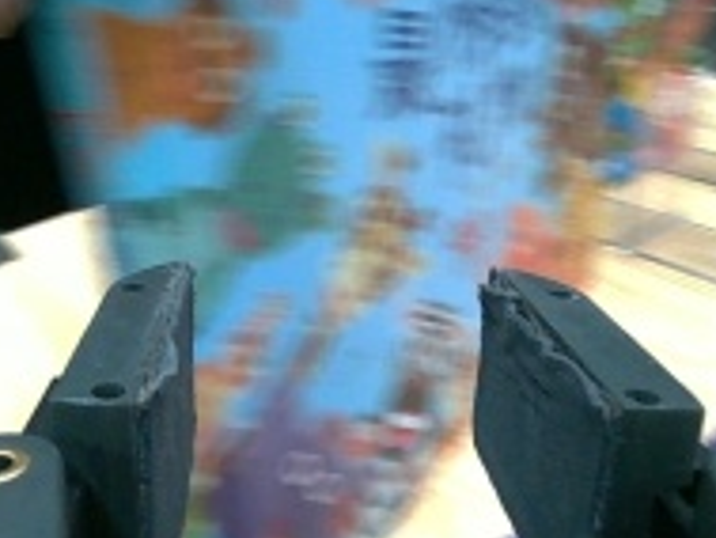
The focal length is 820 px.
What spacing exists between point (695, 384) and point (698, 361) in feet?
0.053

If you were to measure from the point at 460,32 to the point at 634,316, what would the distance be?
195mm

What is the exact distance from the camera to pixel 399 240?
22.8cm

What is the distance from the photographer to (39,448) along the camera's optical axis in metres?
0.070

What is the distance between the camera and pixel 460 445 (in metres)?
0.306

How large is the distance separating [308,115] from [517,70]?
11.2cm

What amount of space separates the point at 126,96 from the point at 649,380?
3.92 inches

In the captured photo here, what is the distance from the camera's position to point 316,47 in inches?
6.96

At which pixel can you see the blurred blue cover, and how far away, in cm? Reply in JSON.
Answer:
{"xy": [380, 138], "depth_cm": 20.7}

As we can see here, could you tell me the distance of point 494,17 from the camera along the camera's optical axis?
9.71 inches

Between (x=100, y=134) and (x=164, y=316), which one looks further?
(x=100, y=134)

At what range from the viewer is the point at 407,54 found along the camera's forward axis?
208mm

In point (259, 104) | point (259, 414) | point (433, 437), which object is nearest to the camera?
point (259, 104)

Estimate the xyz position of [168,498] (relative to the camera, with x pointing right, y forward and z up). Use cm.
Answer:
(-2.0, 8.3, -2.4)

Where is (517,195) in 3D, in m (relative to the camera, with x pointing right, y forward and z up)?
(0.054, 0.295, 0.025)

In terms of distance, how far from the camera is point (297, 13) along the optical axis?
0.169 m

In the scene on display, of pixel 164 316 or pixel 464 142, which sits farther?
pixel 464 142

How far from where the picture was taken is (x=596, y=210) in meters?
0.386
